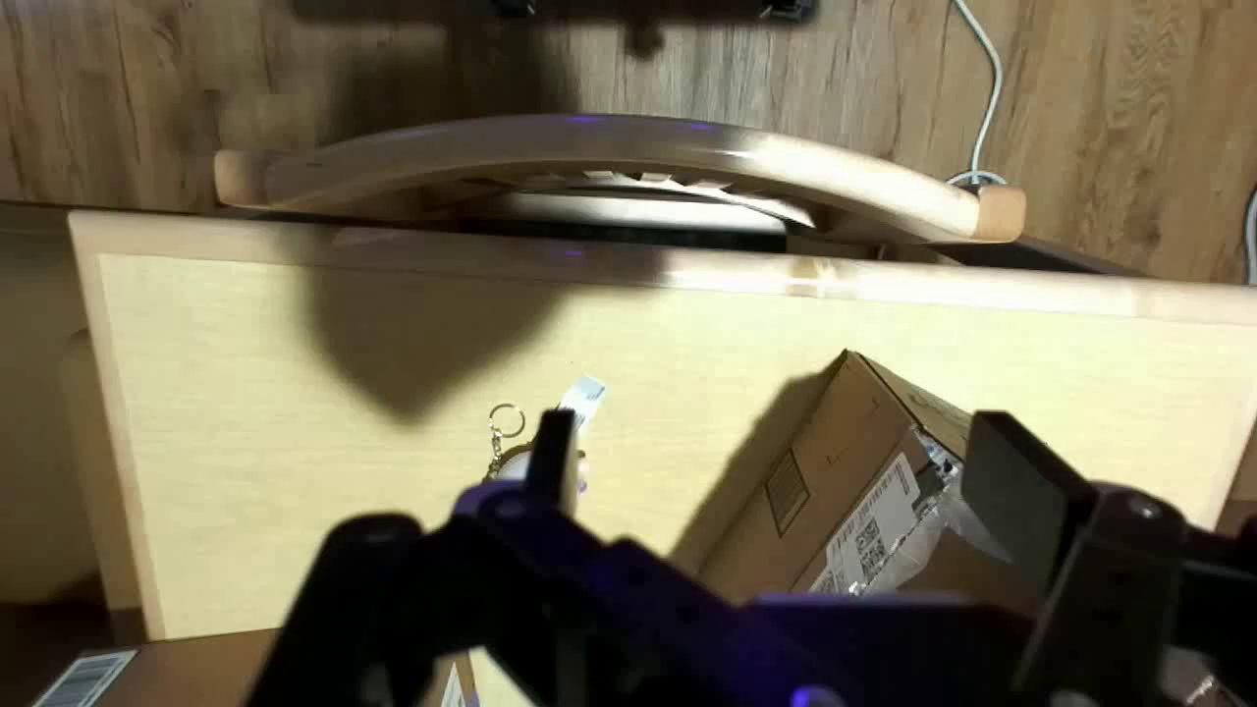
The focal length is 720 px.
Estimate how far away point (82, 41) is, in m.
1.210
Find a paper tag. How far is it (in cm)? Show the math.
Pixel: (879, 523)
Edges: (834, 580), (914, 478)
Size in pixels = √((914 - 834)² + (580 - 478)²) = 130 px
Real size ≈ 7.1 cm
Distance from the camera = focal length × real size / size in pixels = 720 × 7.1 / 130 = 39.3 cm
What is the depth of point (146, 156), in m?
1.272
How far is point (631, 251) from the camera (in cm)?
52.0
